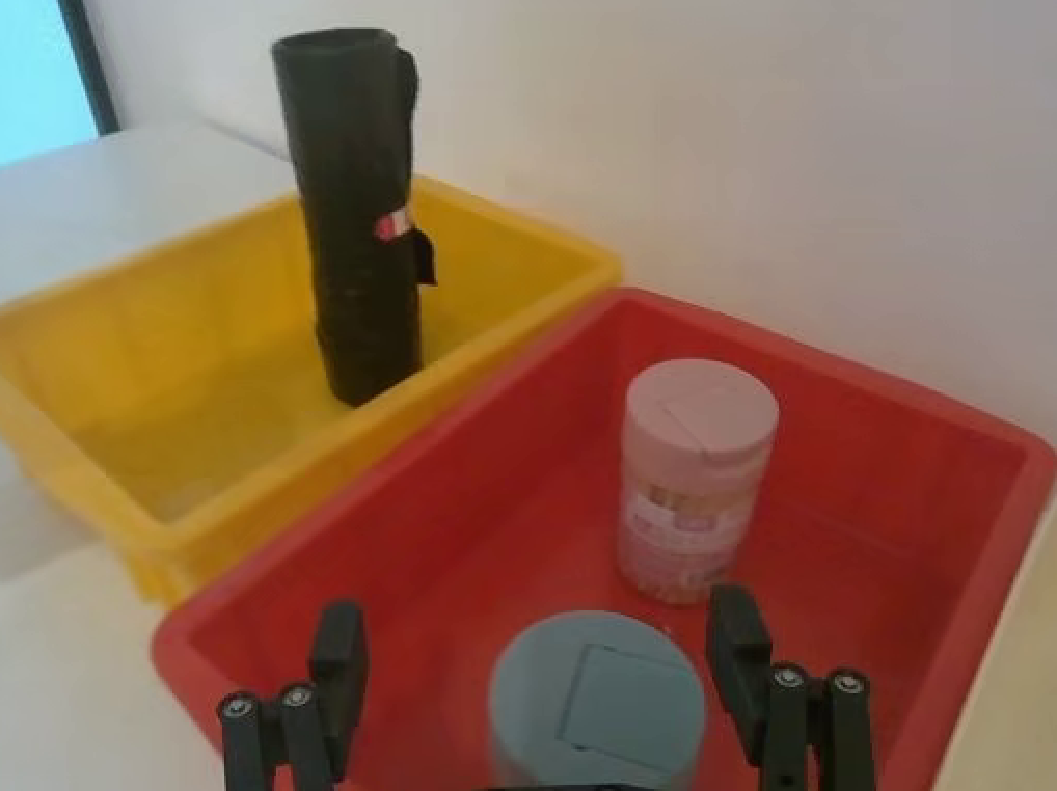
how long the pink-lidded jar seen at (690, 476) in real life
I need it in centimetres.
8.8 cm

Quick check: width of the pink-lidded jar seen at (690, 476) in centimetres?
4.6 cm

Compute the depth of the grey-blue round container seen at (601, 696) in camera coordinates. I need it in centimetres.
18.6 cm

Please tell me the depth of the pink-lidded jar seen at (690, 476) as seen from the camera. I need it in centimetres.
26.1 cm

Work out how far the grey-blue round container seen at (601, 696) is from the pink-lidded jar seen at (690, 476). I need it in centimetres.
9.6 cm

